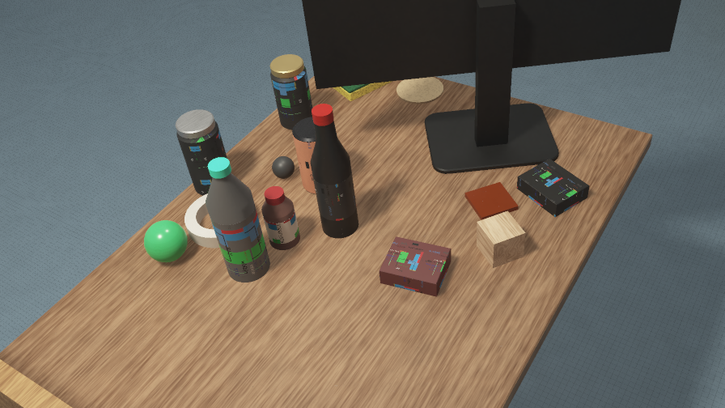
Query: Find the distance between the ball @ (165, 241) and the camera. Measure in m.
Result: 1.110
Query: please estimate depth for the jar @ (200, 146)
Measure in m.
Result: 1.179
Query: Pixel (157, 278) is how far from the camera? Measure in m.
Result: 1.132
Query: please estimate depth for pixel (630, 231)
Measure in m.
Result: 2.026
Query: Kindly provide the distance between the jar @ (200, 146) and pixel (207, 141). Measure in m.
Result: 0.014
Query: Does the box @ (553, 187) sit beyond the 0.66 m mark from the camera? Write 1 for yes and 0 for no.
Result: 1
